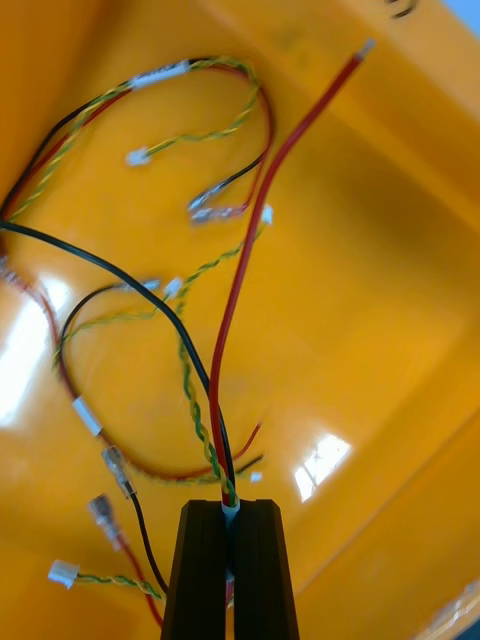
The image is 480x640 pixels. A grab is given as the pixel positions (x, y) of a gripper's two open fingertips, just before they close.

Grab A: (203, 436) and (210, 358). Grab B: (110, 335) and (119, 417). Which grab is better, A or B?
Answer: A

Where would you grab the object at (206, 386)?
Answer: [[196, 384], [230, 410]]

